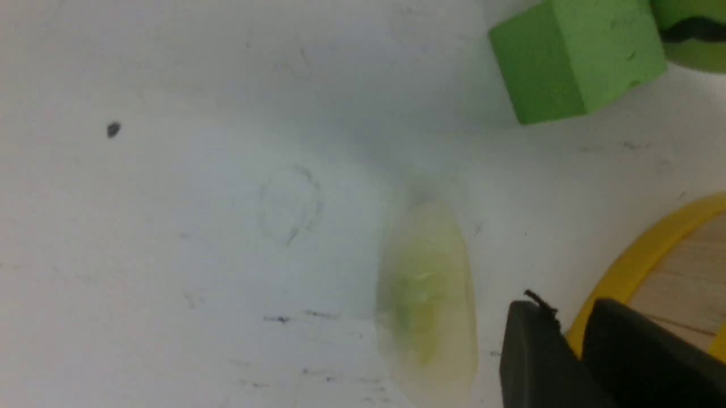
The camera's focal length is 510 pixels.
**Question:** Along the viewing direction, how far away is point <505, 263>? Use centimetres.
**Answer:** About 19.0 centimetres.

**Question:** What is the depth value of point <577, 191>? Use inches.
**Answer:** About 7.9 inches.

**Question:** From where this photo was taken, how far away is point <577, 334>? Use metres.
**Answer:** About 0.190 metres.

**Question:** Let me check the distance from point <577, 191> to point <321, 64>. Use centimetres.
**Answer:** About 11.0 centimetres.

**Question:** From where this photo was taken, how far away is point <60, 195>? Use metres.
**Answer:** About 0.142 metres.

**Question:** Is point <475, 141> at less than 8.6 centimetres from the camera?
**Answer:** Nope.

